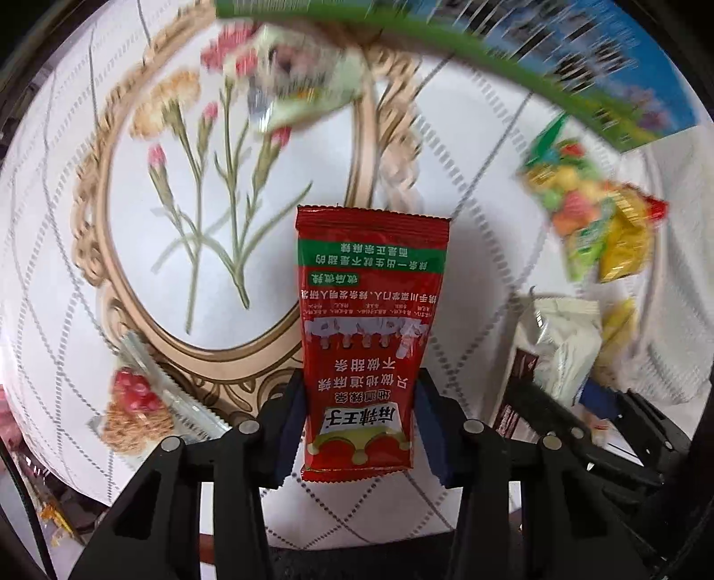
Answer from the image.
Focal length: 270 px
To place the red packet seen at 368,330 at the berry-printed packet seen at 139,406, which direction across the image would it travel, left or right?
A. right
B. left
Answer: B. left
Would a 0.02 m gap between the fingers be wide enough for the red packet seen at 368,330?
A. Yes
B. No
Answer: B. No
